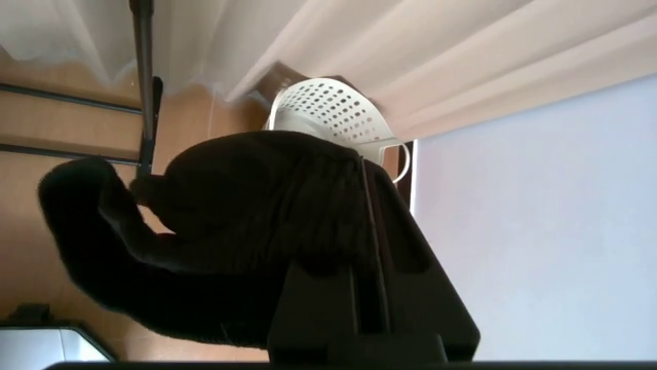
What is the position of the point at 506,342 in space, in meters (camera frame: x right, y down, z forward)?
(0.525, 0.456, 0.955)

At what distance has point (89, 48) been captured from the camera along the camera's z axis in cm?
78.3

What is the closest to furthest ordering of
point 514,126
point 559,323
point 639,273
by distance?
point 639,273, point 559,323, point 514,126

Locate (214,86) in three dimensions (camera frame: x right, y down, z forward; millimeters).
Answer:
(-367, -324, 1098)

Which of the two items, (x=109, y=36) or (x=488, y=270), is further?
(x=488, y=270)

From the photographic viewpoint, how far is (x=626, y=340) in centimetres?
71.9

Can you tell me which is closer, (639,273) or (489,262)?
(639,273)

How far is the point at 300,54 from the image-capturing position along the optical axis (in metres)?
0.859

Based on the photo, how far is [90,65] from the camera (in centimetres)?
89.0

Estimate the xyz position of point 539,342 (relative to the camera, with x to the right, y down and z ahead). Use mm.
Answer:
(569, 419, 875)

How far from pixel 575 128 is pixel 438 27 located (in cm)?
50.2

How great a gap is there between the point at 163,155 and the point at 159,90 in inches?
7.94

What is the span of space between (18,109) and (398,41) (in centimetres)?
100.8

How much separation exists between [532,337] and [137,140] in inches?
49.90

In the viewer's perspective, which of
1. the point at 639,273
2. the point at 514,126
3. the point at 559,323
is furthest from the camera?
the point at 514,126

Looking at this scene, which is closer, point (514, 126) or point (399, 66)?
point (399, 66)

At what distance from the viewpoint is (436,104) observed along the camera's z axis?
102.1cm

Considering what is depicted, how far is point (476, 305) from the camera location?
3.478 feet

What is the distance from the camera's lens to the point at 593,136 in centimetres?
82.1

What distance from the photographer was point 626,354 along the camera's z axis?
71.2 cm

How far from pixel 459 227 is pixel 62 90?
4.275 feet

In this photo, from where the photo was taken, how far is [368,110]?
1.071m

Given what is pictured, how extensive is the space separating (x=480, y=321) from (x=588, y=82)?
0.732 metres
